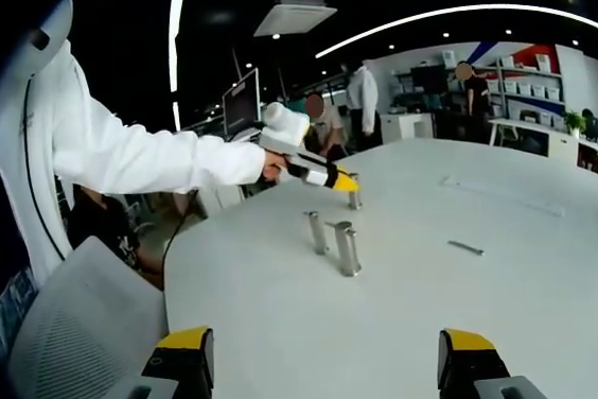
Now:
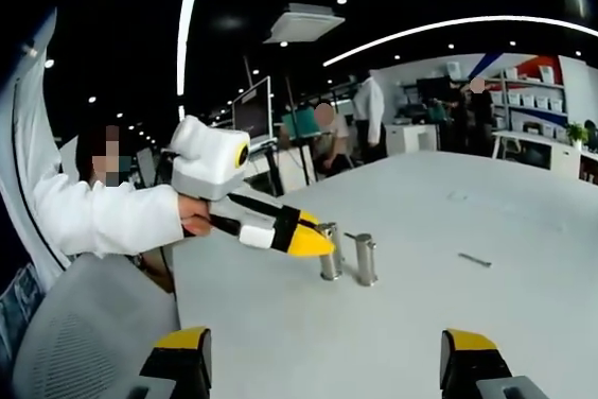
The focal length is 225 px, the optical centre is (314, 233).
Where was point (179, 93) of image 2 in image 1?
[173, 90]
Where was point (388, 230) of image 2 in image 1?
[376, 217]
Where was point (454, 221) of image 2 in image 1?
[445, 208]
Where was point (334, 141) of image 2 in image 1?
[330, 132]
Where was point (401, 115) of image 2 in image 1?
[396, 104]
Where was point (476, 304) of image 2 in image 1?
[466, 294]
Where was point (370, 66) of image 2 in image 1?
[364, 56]
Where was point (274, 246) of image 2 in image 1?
moved
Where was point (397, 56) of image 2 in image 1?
[391, 46]
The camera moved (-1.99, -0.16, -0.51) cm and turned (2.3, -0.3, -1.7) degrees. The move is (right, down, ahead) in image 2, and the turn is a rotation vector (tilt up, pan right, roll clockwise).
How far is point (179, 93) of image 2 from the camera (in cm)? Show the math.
Match in image 1: (173, 90)
Lens distortion: too large to triangulate
Depth by eye ≈ 336.6 cm
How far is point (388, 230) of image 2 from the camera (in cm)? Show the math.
Match in image 1: (376, 217)
Lens distortion: small
Without the rotation = (376, 217) rotated by (-2.3, 0.3, 1.7) degrees = (377, 228)
Disparity in x = 377 − 388 = -11 px
Pixels from centre = 377 − 314 = 63 px
Depth = (focal length × move right − pixels from centre × move ahead) / disparity = (225 × (-1.99) − 63 × (-0.51)) / (-11) = (-447.75 − (-32.13)) / (-11) = -415.62 / (-11) = 37.8 cm
